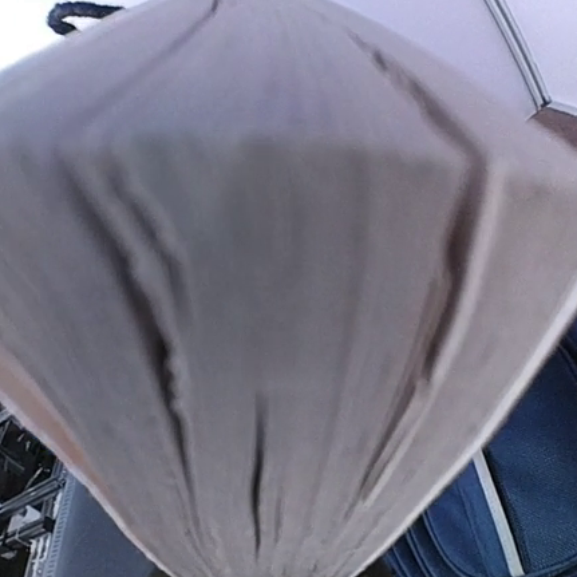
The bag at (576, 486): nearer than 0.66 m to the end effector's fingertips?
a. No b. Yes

b

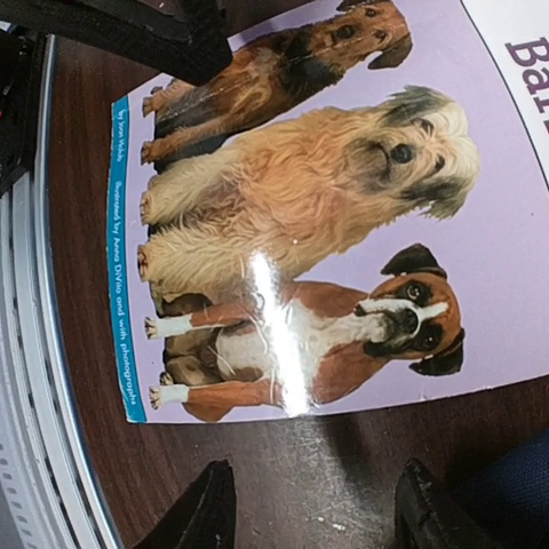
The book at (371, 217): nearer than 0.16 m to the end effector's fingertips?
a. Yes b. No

a

